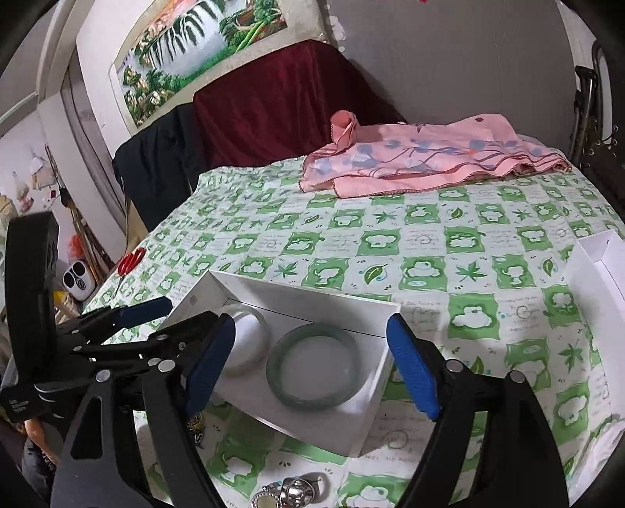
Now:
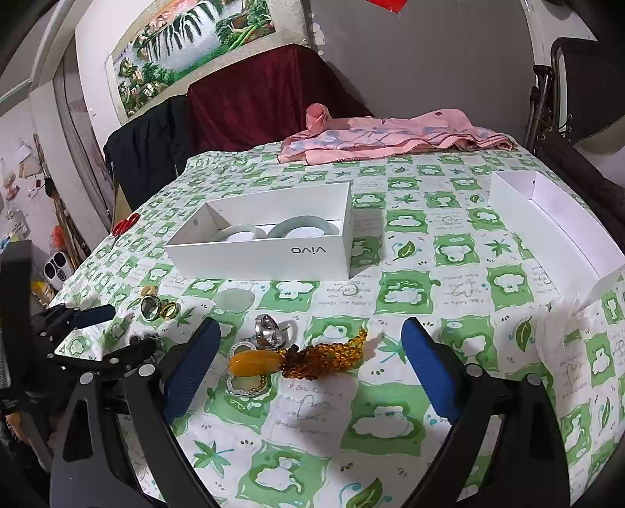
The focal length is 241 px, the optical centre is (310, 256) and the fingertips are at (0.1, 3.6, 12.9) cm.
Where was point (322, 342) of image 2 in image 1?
[358, 503]
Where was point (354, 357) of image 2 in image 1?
out of view
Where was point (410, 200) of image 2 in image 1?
[477, 274]
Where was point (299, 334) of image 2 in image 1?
[332, 490]
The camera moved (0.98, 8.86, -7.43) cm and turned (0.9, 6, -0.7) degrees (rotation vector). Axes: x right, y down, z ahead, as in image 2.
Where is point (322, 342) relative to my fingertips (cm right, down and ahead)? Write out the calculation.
Same point in image 1: (358, 503)
Lens distortion: too large to triangulate
Estimated depth ≈ 15.5 cm
Right of the camera ≈ 0.8 cm
Down from the camera ≈ 5.8 cm
Offset = (right, down, depth) − fingertips = (0.8, 5.8, 15.5) − (0.1, 3.6, 12.9) = (0.7, 2.2, 2.6) cm
Between the fingers? no
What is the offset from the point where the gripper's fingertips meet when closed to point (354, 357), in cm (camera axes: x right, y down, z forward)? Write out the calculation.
Same point in image 1: out of view, so can't triangulate
Estimated depth ≈ 13.3 cm
Right of the camera ≈ 2.6 cm
Down from the camera ≈ 6.1 cm
Offset = (right, down, depth) − fingertips = (2.6, 6.1, 13.3) − (0.1, 3.6, 12.9) = (2.5, 2.5, 0.4) cm
Between the fingers? no
